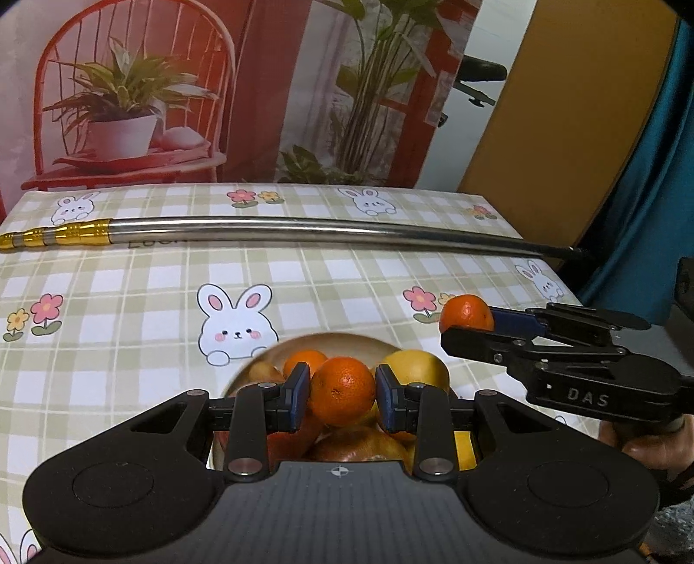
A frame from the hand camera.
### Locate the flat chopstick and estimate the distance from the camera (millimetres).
The camera can't see the flat chopstick from here.

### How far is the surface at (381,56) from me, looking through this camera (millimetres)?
Approximately 512 millimetres.

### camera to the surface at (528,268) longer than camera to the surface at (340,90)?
Nope.

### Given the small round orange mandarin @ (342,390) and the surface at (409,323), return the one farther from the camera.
The surface at (409,323).

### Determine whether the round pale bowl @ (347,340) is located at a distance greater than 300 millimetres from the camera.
Nope.

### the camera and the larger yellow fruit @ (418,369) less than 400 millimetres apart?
Yep.

